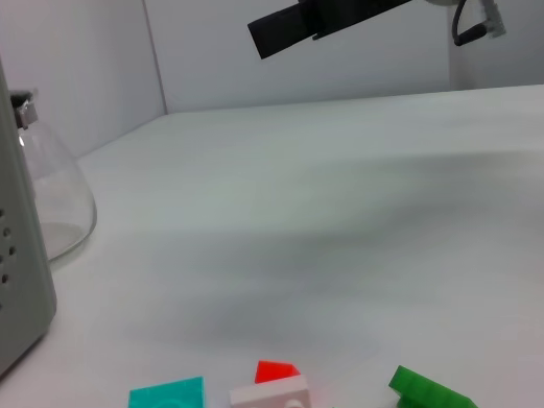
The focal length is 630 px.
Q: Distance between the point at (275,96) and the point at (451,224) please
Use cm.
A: 48.2 centimeters
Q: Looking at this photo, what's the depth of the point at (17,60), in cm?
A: 64.8 centimeters
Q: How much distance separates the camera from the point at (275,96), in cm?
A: 85.5 centimeters
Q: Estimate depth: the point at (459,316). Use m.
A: 0.314 meters
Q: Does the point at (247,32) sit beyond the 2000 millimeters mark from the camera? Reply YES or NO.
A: NO
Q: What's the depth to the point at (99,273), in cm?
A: 42.1 centimeters
